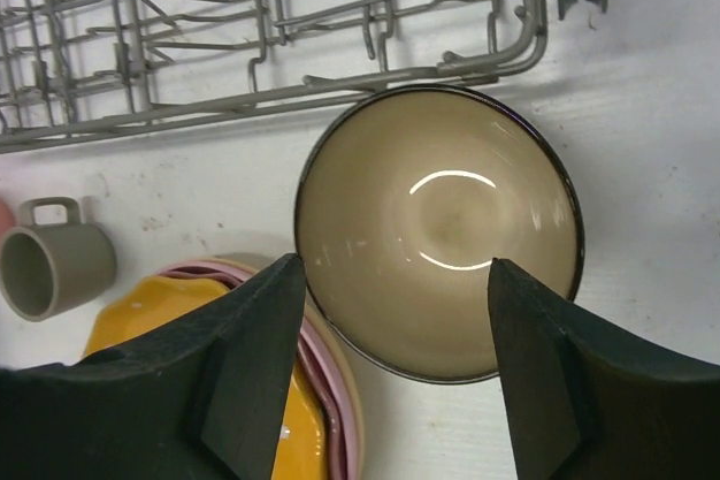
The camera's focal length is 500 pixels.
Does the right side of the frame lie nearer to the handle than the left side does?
No
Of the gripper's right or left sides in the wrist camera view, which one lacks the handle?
Right
